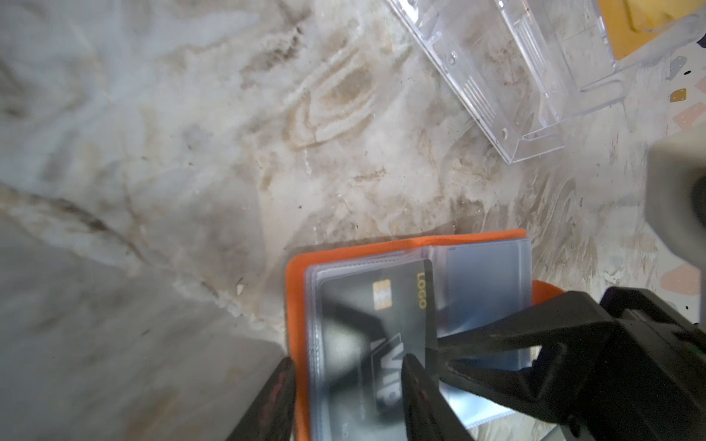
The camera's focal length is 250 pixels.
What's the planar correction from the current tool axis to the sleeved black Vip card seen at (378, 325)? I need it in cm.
right: 1.3 centimetres, up: 0.9 centimetres
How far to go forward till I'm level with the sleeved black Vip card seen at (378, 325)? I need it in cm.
1.4 centimetres
